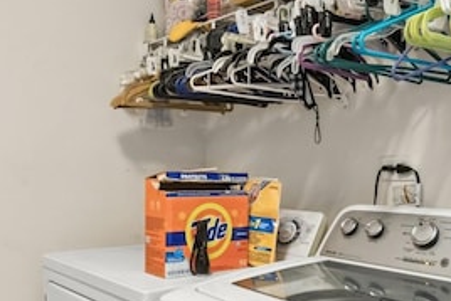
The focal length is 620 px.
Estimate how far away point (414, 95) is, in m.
1.46
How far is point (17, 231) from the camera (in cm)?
168.6
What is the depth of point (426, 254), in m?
1.22
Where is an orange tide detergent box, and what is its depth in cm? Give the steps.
Position in the image: (196, 222)
Opposite edges: (145, 271), (246, 174)
Apparent size = sqrt((246 - 145)^2 + (271 - 174)^2) = 140 px
Actual size ≈ 29.8 cm
Depth = focal length * actual size / apparent size = 620 * 29.8 / 140 = 132.0 cm
